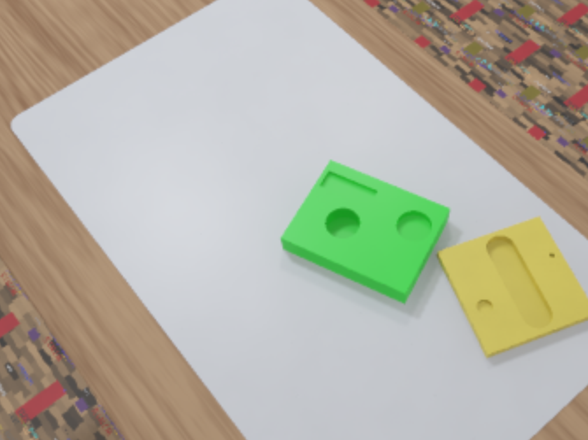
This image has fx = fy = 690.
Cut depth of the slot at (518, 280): 1.0 centimeters
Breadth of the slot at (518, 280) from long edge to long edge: 2.9 centimeters
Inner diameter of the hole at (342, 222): 3.5 centimeters
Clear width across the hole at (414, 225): 3.5 centimeters
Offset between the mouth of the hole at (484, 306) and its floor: 0.6 centimeters
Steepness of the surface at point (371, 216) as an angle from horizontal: 0°
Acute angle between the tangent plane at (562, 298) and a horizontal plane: 0°
